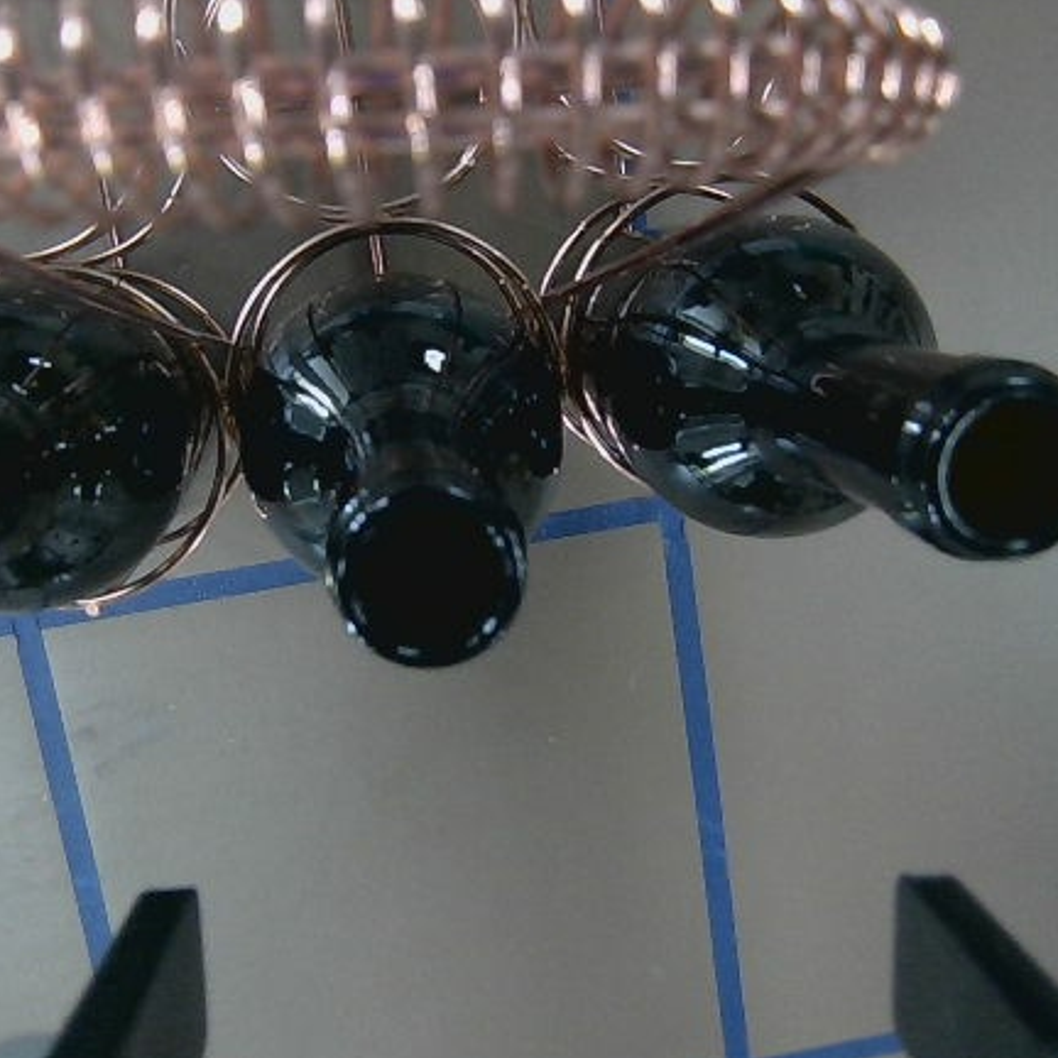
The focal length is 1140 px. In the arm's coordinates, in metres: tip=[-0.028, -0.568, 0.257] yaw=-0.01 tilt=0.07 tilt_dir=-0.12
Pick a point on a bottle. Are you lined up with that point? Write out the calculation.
Bottle: pixel (1, 468)
Going straight down, the gripper lands at: (442, 563)
Offset right in the image ≈ -0.084 m
Offset up in the image ≈ 0.059 m
Image right, in the arm's axes = (cos(yaw), sin(yaw)) = (cos(-0.01), sin(-0.01)) = (1.000, -0.010)
Image up, in the arm's axes = (-sin(yaw), cos(yaw)) = (0.010, 1.000)
Move = offset right · image right + offset up · image up = -0.084 · (1.000, -0.010) + 0.059 · (0.010, 1.000) = (-0.083, 0.060) m
New position = tip + move = (-0.028, -0.568) + (-0.083, 0.060) = (-0.111, -0.508) m
Length of the move = √((-0.083)² + 0.060²) = 0.102 m
Lined up (within 0.02 m)? 0.102 ≥ 0.02, so no
